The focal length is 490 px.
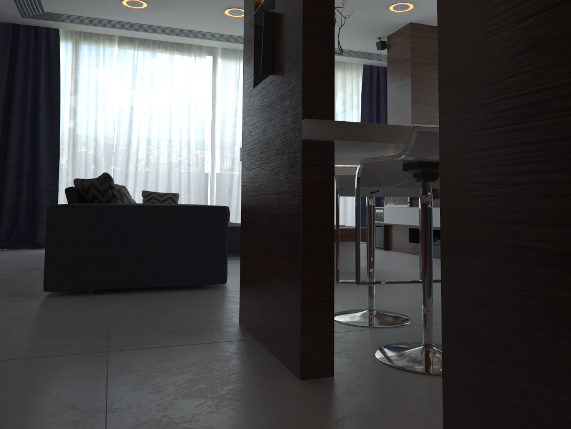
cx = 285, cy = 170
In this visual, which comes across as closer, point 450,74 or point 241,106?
point 450,74

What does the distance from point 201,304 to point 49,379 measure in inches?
44.7

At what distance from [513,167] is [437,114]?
5.05 metres

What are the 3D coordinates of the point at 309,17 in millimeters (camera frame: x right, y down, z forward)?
(74, -468, 1510)

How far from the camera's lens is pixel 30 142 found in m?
5.67

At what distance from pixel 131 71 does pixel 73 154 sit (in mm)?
1240

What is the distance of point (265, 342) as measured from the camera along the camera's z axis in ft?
5.74

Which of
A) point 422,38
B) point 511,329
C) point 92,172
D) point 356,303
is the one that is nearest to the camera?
point 511,329

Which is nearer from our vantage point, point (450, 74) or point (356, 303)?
point (450, 74)

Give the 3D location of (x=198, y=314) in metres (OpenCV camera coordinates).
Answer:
(-0.40, 0.66, 2.27)

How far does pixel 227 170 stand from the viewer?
641 cm

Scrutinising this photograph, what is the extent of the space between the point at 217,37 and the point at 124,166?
1941 mm

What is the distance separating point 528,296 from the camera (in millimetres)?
659

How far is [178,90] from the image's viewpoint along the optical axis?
633 cm

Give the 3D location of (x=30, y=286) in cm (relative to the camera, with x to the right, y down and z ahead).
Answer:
(-155, 71, 300)

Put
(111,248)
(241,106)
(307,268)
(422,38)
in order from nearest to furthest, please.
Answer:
(307,268) < (111,248) < (422,38) < (241,106)

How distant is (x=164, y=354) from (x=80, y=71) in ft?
16.5

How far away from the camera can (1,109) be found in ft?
18.1

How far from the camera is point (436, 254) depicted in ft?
16.1

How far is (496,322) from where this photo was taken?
2.34 ft

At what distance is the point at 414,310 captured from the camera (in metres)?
2.40

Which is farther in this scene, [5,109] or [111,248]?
[5,109]

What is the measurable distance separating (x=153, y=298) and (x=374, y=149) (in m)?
1.59
